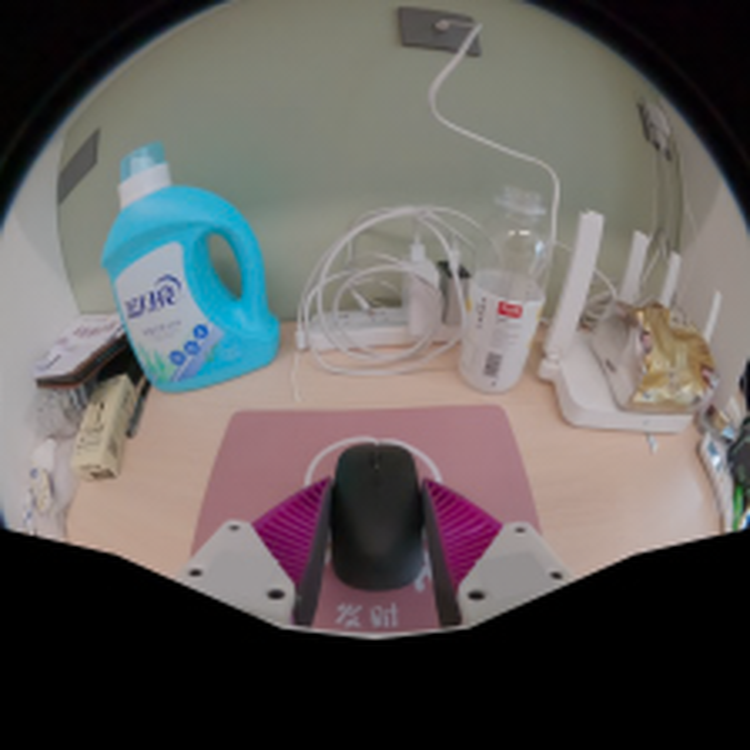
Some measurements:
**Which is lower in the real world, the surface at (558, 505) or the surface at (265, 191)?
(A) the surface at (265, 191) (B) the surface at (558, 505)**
(B)

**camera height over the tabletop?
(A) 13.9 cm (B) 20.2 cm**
(B)

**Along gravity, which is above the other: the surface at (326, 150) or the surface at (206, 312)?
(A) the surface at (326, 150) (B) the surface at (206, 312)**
(A)

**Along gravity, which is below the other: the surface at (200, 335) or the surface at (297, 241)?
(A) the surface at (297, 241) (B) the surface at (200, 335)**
(B)

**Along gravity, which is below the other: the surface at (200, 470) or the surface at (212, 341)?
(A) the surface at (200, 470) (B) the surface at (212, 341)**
(A)

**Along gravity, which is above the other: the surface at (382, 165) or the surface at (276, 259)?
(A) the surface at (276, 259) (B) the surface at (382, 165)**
(B)

